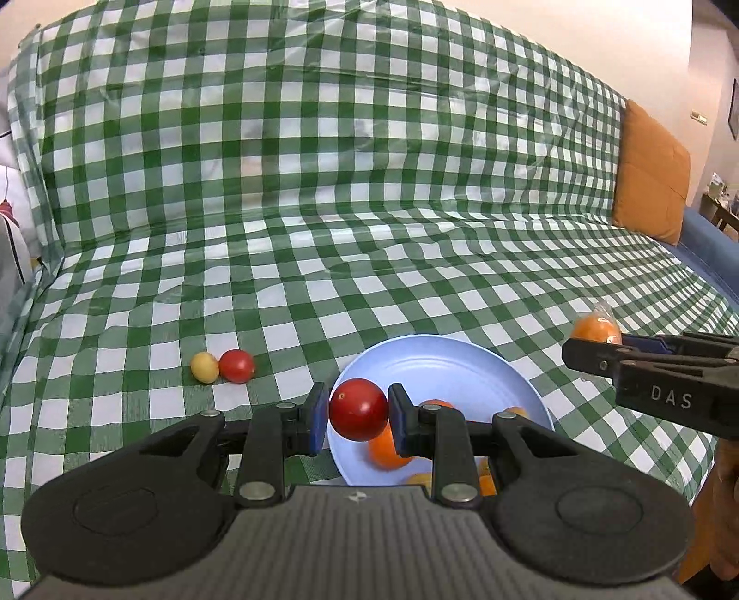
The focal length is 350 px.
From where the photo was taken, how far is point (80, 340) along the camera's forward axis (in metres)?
0.281

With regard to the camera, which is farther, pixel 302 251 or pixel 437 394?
pixel 302 251

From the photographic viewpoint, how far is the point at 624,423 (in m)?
0.293

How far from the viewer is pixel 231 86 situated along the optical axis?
1.300 ft

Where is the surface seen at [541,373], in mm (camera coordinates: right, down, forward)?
(206, 74, 349)

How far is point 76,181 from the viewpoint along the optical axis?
13.91 inches

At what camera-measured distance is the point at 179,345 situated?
0.313 m

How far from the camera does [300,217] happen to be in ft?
1.751

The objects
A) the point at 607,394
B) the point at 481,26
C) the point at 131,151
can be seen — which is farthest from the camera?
the point at 481,26

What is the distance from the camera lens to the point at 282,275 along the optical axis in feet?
1.401

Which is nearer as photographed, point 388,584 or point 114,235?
point 388,584

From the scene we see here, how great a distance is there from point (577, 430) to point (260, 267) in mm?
421

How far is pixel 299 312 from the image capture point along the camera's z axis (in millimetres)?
375

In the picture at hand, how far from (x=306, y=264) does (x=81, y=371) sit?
12.14 inches

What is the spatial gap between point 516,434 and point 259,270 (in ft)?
1.285

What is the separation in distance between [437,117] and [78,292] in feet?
2.097

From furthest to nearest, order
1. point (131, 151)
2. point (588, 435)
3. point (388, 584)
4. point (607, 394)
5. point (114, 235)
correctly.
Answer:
1. point (114, 235)
2. point (131, 151)
3. point (607, 394)
4. point (588, 435)
5. point (388, 584)

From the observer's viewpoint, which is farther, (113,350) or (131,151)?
(131,151)

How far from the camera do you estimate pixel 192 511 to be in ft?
0.163

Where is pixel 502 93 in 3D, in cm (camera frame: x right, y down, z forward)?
(29.5, -44.4, 56.4)

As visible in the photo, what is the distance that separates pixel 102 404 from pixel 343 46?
0.581m

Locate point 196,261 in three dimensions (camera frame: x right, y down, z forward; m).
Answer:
(-0.217, -0.063, 0.421)

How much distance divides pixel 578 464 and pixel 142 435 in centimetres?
29.6
